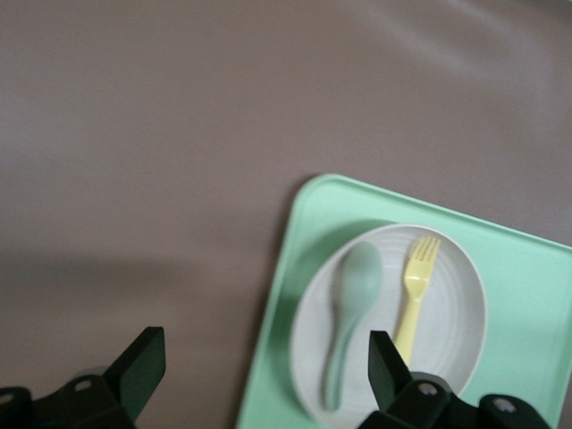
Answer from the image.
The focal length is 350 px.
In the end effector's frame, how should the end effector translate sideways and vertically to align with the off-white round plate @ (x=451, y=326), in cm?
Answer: right: 16.9, down: 5.8
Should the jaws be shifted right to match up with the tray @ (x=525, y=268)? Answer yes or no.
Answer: yes
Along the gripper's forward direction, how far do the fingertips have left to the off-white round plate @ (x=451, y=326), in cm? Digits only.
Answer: 16.8
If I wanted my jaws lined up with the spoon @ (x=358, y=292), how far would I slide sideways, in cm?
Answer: right: 6.8
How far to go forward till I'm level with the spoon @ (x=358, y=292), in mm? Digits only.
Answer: 122
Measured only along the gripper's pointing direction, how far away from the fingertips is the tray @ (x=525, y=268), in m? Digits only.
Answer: 0.209
